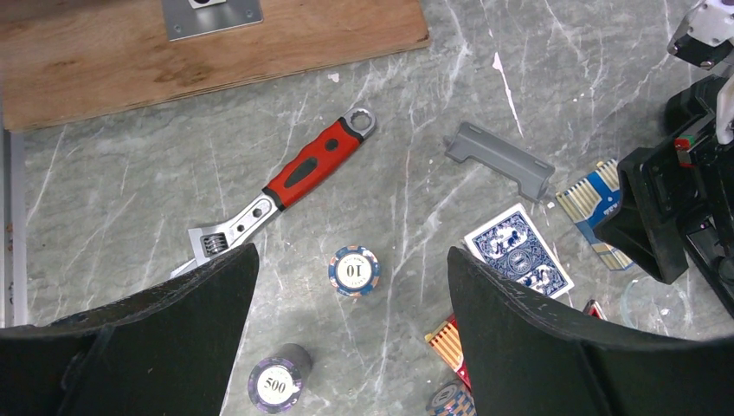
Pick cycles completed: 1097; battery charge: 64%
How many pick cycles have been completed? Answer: 1097 pick cycles
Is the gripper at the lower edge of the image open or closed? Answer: The gripper is open, with a wide gap between its two black fingers.
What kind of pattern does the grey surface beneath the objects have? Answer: The grey surface has a marble-like pattern with pale veins.
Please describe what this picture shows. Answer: The picture shows a grey marbled surface holding an adjustable wrench with a red and black handle, poker chips, a blue-backed playing card and other small items, with a wooden board at the top, black gripper fingers at the bottom and part of a robotic device at the right.
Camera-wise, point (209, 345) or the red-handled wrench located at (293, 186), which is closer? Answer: Point (209, 345)
